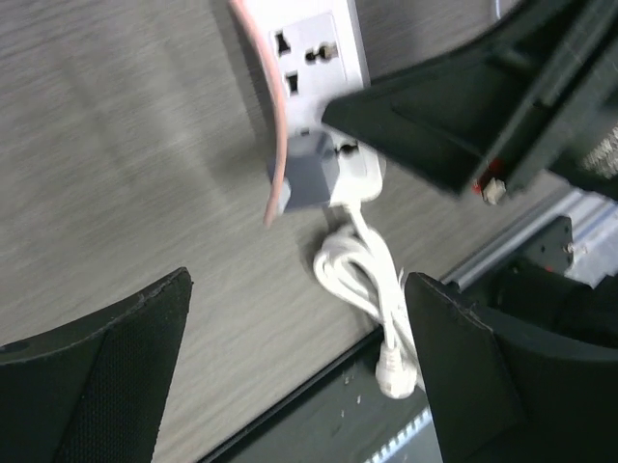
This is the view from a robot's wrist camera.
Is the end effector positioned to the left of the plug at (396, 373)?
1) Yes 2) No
1
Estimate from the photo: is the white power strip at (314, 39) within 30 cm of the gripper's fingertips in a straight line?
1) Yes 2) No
1
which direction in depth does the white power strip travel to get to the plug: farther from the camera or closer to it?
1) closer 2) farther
2
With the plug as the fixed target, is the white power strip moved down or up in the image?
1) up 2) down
2
